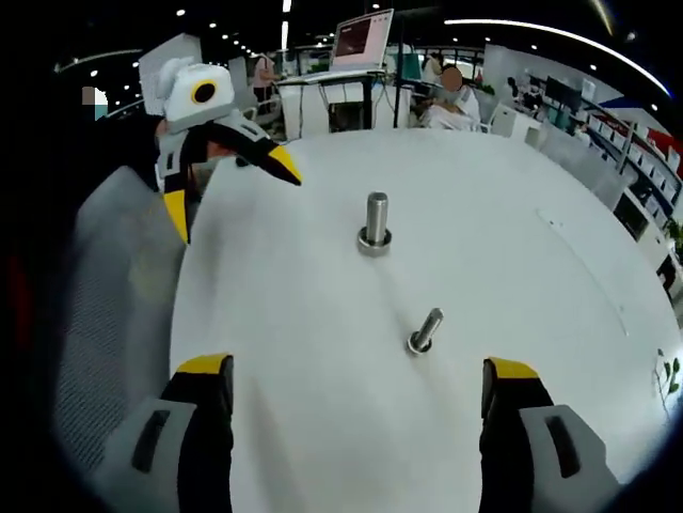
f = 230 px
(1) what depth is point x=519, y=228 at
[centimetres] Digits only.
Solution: 27.1
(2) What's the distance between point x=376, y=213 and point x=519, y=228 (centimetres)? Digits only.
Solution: 24.3
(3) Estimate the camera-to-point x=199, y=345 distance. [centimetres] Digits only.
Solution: 17.1
